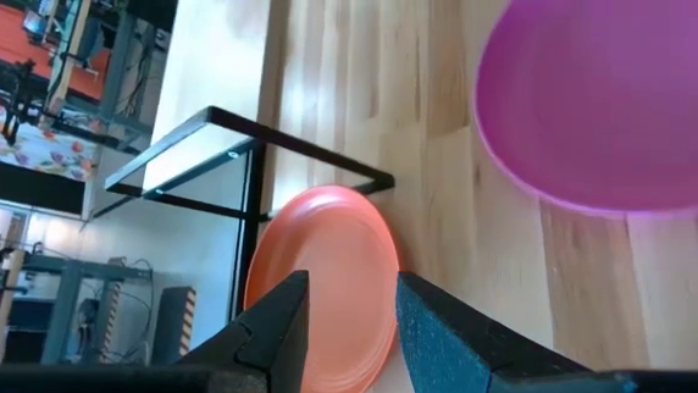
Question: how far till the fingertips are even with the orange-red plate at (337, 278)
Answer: 9.0 inches

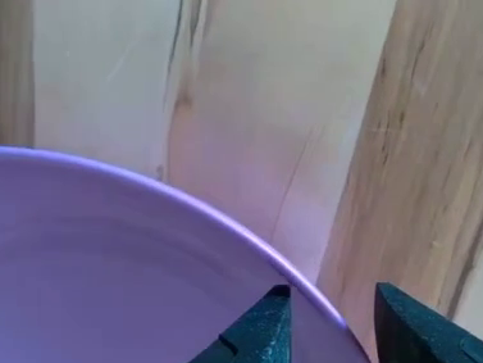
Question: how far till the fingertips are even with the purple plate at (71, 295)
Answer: 0.8 inches

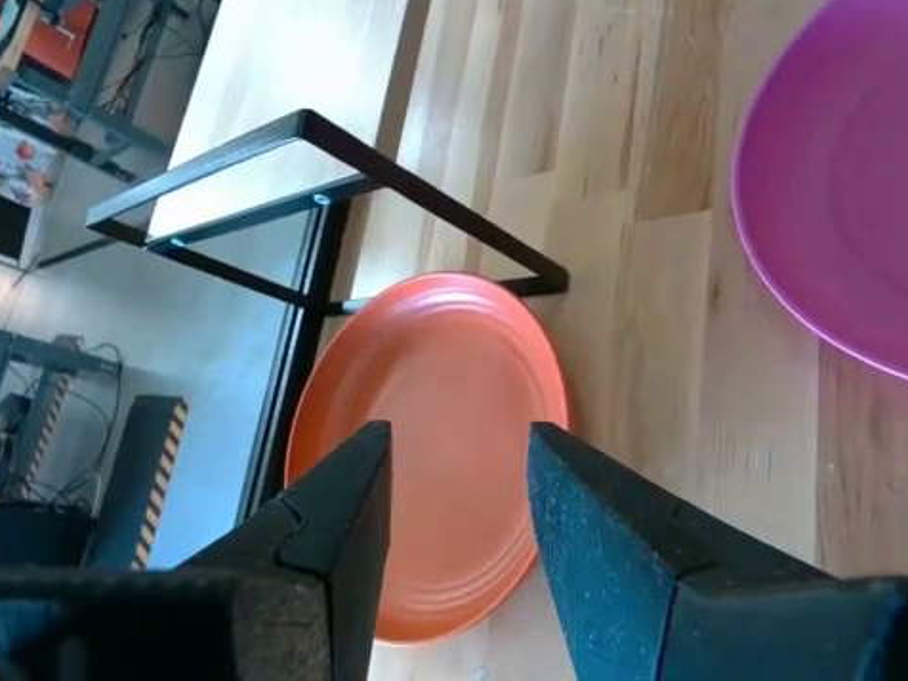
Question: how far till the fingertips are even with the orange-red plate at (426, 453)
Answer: 8.5 inches

